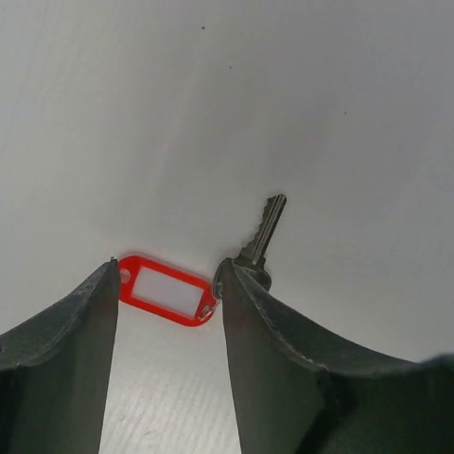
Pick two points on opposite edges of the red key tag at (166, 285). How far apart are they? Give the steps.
Physical size ~ 2.4 cm
Edges: (156, 314), (174, 266)
Size in the image = sqrt((174 - 156)**2 + (314 - 266)**2) = 51 px
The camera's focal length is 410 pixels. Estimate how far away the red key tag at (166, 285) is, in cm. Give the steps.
Depth = focal length * physical size / size in the image = 410 * 2.4 / 51 = 19.3 cm
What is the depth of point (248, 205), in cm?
17.9
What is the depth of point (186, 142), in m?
0.180
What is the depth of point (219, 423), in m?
0.187
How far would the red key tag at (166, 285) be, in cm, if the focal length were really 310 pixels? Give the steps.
Depth = focal length * physical size / size in the image = 310 * 2.4 / 51 = 14.6 cm
